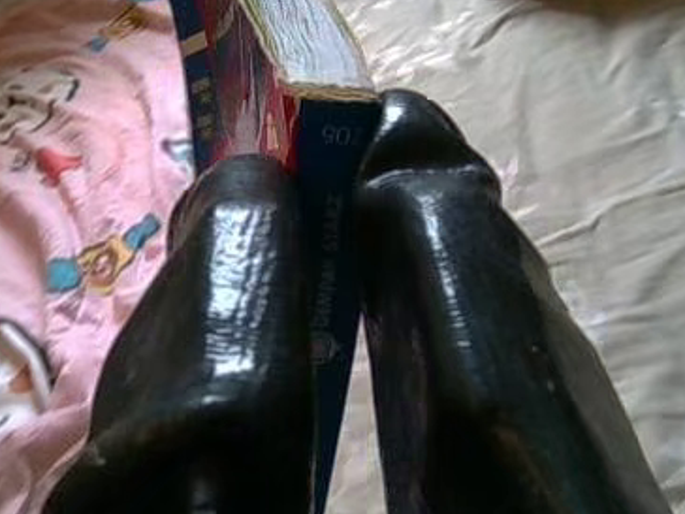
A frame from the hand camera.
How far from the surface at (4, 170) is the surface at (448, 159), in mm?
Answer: 863 mm
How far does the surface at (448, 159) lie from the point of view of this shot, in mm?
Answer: 83 mm
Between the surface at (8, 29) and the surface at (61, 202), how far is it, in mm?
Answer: 517 mm
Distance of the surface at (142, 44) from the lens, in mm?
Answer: 1011 mm
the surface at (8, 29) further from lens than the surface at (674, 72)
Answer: Yes
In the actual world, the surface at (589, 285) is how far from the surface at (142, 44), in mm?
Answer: 709 mm
